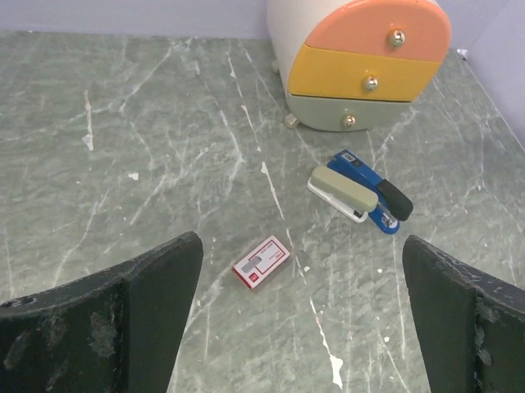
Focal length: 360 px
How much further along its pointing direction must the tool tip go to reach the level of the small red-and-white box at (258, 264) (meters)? Close to 0.137 m.
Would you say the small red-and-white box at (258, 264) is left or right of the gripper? The answer is left.
